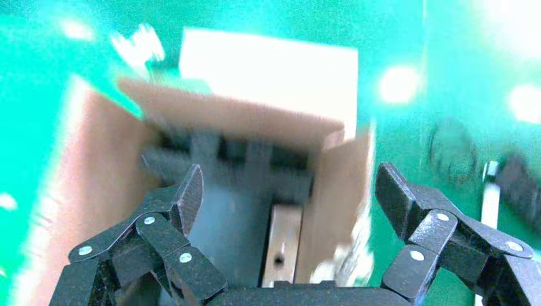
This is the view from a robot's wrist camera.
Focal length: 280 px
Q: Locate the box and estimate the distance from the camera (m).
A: (281,241), 0.44 metres
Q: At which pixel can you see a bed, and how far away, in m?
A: No bed in view, so I can't say.
